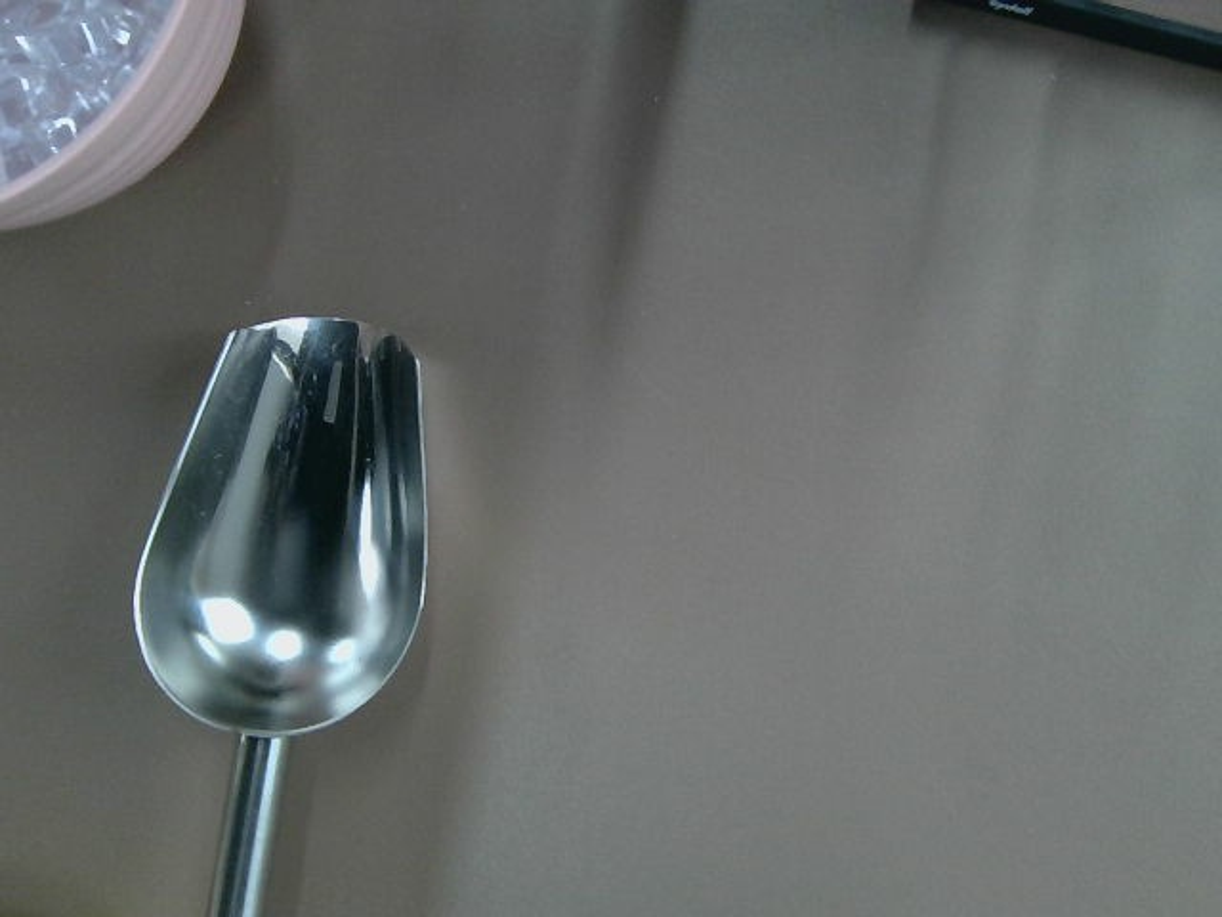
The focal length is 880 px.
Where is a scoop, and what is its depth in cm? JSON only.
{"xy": [281, 564], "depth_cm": 30.9}
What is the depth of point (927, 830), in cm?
33.6
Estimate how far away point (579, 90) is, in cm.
32.9
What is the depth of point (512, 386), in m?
0.332
